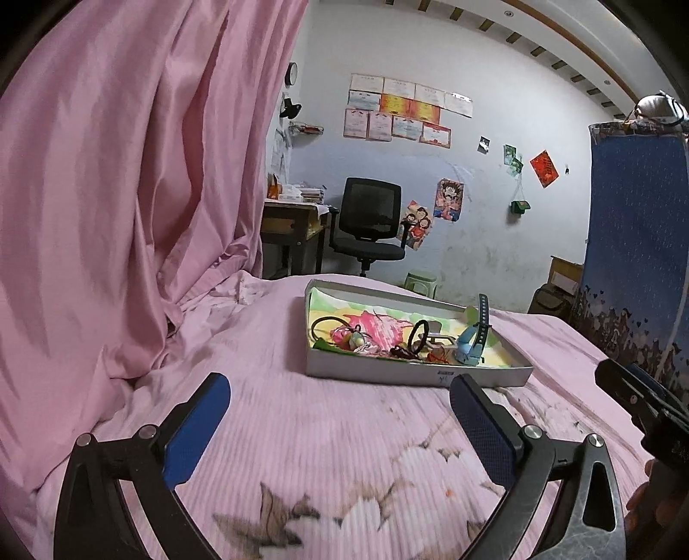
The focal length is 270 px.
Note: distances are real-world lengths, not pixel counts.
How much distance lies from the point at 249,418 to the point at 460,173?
2.428 m

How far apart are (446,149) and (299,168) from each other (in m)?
1.289

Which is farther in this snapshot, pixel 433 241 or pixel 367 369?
pixel 433 241

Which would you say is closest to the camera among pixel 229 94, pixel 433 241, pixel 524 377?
pixel 524 377

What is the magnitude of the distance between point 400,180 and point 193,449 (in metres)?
2.288

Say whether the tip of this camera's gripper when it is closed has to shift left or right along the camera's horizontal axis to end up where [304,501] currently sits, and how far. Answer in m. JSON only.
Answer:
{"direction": "left", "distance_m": 0.022}

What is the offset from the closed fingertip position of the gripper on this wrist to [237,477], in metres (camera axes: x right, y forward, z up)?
(-0.066, 0.004, -0.080)

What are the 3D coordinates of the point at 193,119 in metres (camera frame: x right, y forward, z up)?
(-0.307, 0.394, 0.377)

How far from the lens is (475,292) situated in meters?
2.301

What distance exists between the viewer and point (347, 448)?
17.7 centimetres

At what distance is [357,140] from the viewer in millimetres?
1926

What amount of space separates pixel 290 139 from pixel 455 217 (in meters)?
1.546

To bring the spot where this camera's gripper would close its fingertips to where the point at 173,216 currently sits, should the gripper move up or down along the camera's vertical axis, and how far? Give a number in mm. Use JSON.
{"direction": "up", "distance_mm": 209}

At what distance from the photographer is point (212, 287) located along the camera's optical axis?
75.2 cm

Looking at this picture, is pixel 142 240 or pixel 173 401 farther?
pixel 142 240

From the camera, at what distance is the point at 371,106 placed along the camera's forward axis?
181.8 cm

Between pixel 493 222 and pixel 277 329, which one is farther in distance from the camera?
pixel 493 222

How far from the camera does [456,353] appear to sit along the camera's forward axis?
372mm

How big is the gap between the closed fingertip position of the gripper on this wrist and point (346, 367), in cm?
14.4

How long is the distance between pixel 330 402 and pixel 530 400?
0.275 m

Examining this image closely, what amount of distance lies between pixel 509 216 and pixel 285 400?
261.2 centimetres

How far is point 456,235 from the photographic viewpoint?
214.8 cm

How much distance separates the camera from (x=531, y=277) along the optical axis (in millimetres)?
2218

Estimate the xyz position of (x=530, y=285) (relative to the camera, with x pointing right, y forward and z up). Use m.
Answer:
(1.971, 2.242, 0.154)

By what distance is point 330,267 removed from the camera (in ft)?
7.417

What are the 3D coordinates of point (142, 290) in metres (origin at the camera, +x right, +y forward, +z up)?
(-0.315, 0.336, 0.015)

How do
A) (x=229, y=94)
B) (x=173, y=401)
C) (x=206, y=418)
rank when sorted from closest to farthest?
1. (x=206, y=418)
2. (x=173, y=401)
3. (x=229, y=94)
